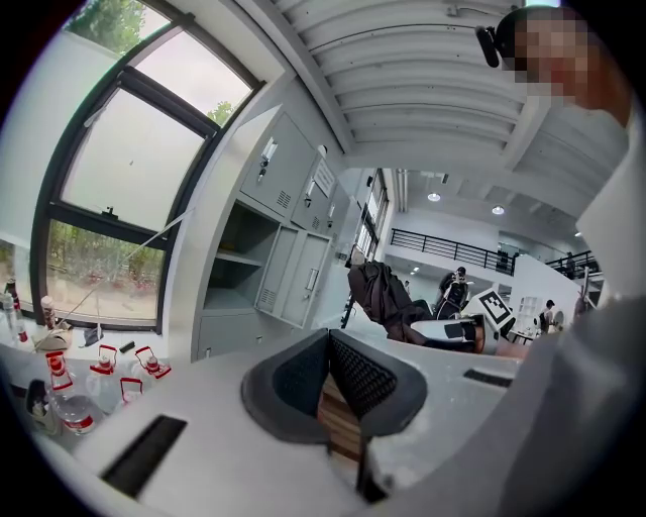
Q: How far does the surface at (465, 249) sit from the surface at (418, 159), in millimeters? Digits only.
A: 6181
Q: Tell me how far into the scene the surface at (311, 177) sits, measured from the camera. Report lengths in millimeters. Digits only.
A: 761
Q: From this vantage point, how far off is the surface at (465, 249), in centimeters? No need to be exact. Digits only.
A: 505
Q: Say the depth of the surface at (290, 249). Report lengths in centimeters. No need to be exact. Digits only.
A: 67
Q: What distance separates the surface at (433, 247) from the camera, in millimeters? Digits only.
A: 5714
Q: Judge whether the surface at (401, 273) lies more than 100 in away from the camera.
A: yes
